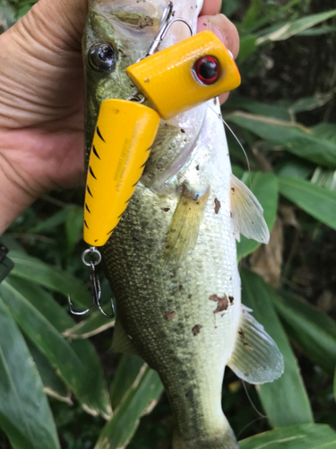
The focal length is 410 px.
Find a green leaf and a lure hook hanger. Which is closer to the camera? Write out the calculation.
Green leaf: pixel (289, 383), depth: about 26.0 cm
Lure hook hanger: pixel (92, 285), depth: about 19.6 cm
Depths: 19.6 < 26.0
Answer: lure hook hanger
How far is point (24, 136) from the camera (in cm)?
26.5
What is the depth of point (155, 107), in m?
0.147
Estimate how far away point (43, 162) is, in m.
0.269
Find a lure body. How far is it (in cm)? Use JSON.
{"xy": [116, 164], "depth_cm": 15.0}
